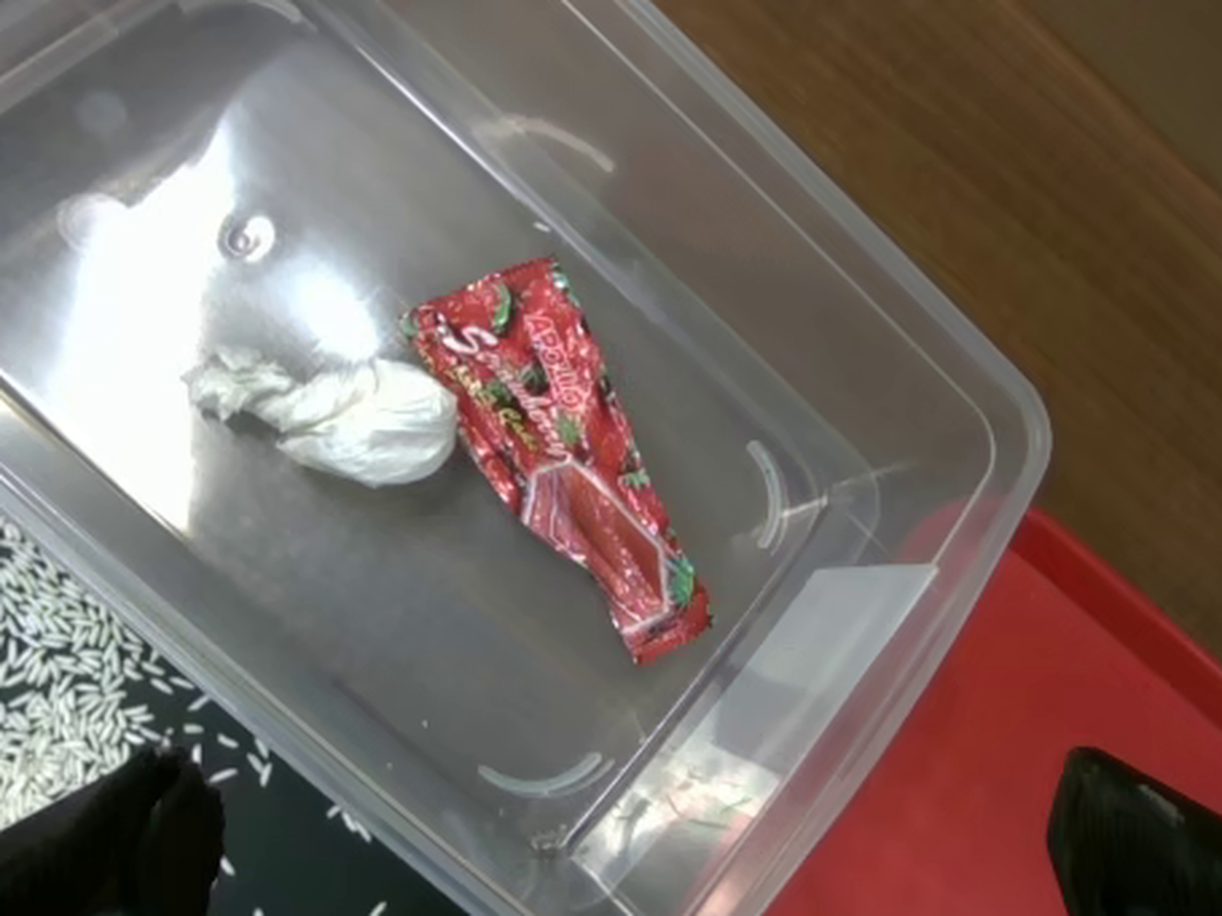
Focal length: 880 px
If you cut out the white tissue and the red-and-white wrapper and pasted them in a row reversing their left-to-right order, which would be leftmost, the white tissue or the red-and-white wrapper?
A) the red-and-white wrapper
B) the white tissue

A)

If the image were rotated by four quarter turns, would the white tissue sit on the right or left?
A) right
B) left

B)

